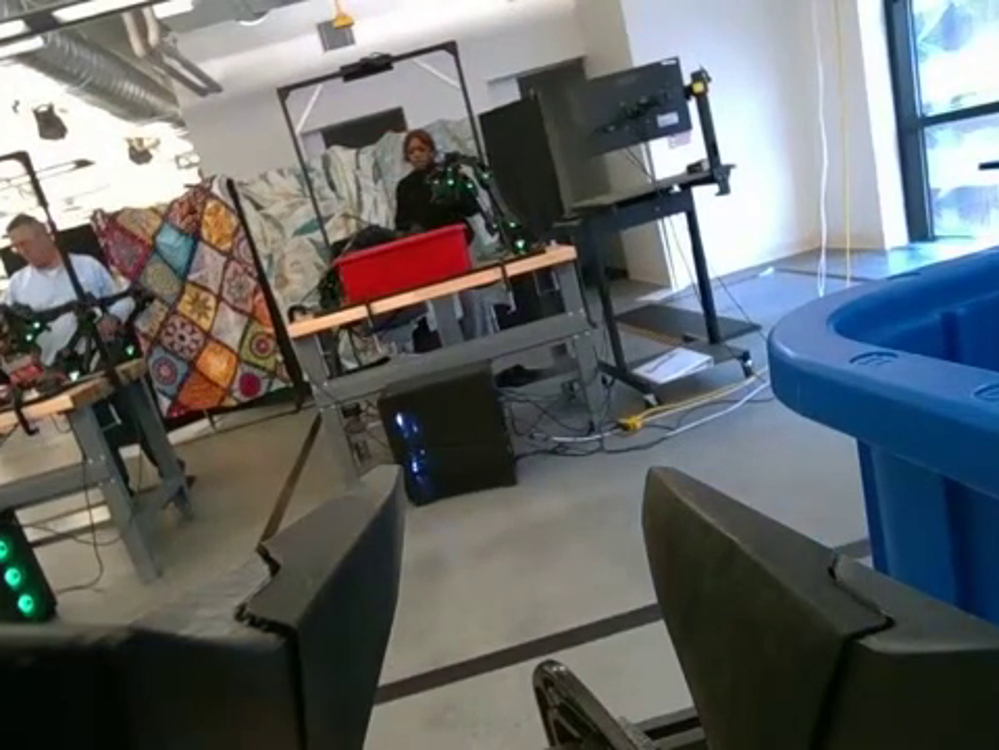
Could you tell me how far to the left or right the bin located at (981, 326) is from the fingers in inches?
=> Right by 5.8 inches
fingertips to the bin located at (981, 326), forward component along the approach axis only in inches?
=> 4.0 inches
